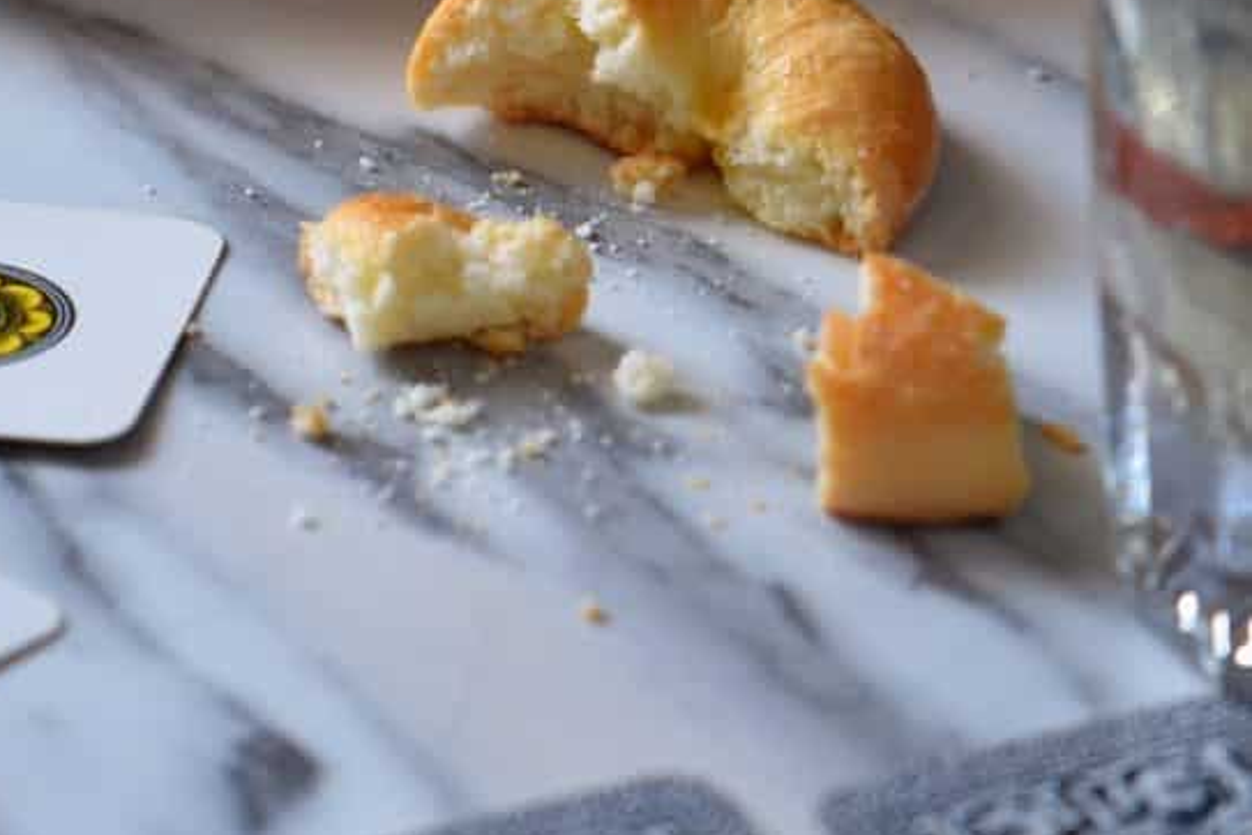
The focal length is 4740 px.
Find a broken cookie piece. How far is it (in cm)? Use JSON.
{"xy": [443, 273], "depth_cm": 50.5}
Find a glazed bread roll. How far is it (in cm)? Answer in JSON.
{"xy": [697, 70], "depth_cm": 53.6}
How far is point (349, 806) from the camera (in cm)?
44.9
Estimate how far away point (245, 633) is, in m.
0.469
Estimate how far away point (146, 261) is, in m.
0.520
